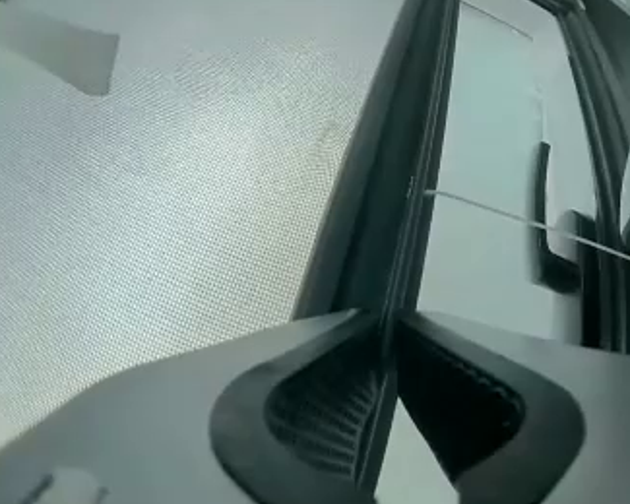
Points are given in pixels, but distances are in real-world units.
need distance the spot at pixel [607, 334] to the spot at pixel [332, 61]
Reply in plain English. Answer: Straight-line distance, the spot at pixel [607, 334] to the spot at pixel [332, 61]: 0.312 m.
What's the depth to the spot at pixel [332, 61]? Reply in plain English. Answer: The estimated depth of the spot at pixel [332, 61] from the camera is 0.221 m.
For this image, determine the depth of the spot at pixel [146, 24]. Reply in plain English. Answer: Along the camera's viewing axis, the spot at pixel [146, 24] is 0.210 m out.
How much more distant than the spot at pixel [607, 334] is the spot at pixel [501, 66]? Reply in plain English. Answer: Along the optical axis, the spot at pixel [501, 66] is offset behind the spot at pixel [607, 334] by 0.100 m.
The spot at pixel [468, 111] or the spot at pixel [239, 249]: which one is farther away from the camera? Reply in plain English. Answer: Of the spot at pixel [468, 111] and the spot at pixel [239, 249], the one sitting further away is the spot at pixel [468, 111].
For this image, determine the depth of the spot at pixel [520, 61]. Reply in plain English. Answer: In camera coordinates, the spot at pixel [520, 61] has a depth of 0.254 m.
